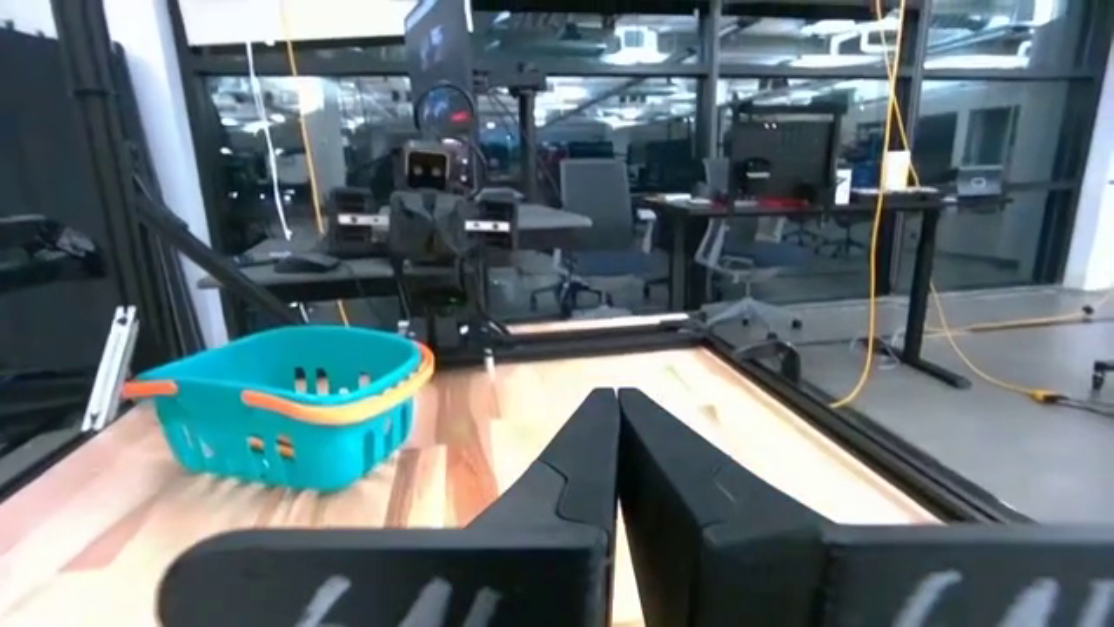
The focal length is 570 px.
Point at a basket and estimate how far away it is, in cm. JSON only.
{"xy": [284, 408], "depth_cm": 42.3}
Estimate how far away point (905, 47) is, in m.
3.740
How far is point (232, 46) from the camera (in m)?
3.046
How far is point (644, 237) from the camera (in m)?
3.569
